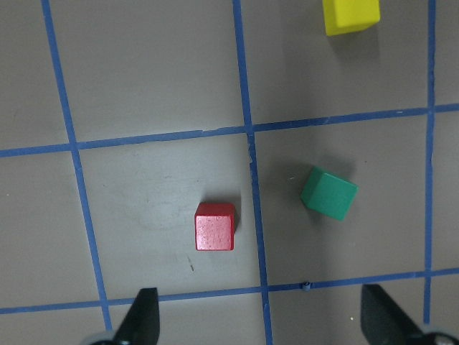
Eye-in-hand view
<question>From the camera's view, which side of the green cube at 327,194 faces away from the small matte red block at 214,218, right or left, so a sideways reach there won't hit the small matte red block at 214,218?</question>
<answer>Right</answer>
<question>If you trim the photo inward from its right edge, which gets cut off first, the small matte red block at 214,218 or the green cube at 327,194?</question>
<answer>The green cube</answer>
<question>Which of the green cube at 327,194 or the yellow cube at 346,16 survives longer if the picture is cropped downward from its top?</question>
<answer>The green cube</answer>
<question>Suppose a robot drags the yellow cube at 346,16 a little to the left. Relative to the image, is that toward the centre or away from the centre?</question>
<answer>Toward the centre</answer>
